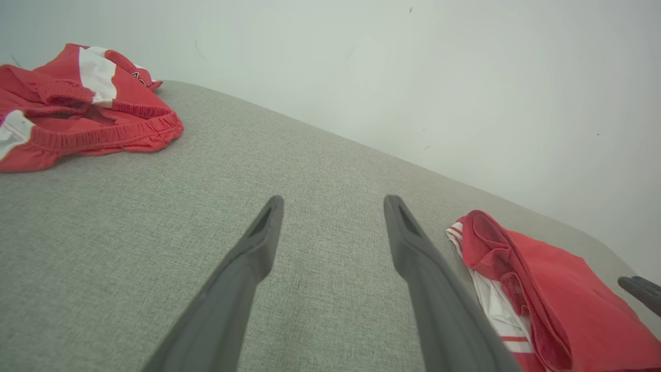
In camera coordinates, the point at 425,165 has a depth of 66.6 cm.
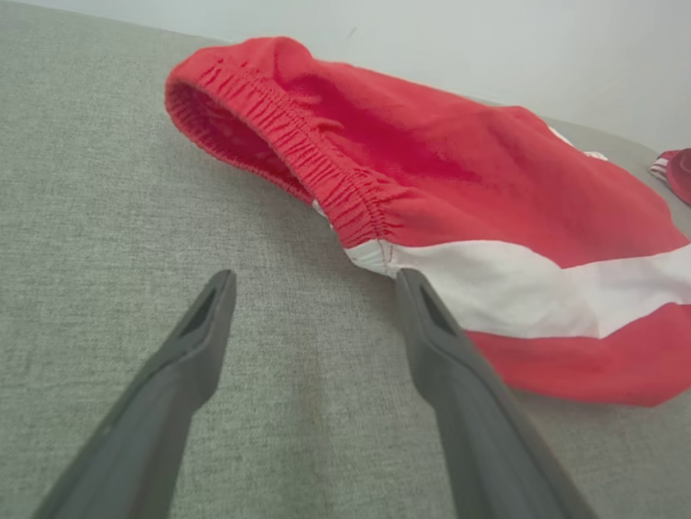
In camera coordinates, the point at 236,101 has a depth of 15.3 cm.
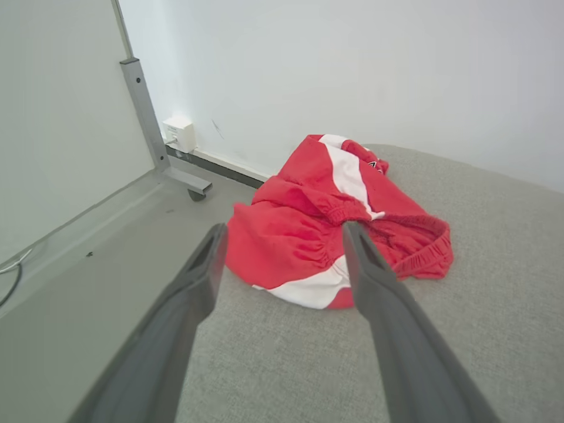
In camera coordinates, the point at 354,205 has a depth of 28.6 cm.
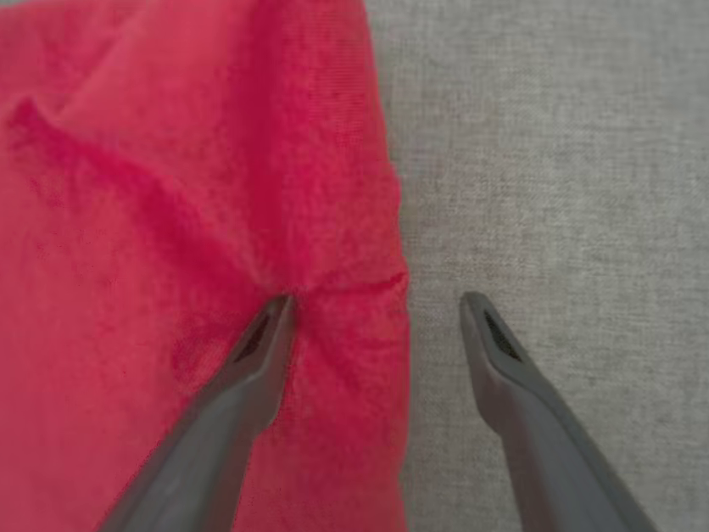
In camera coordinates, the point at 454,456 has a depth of 10.2 cm.
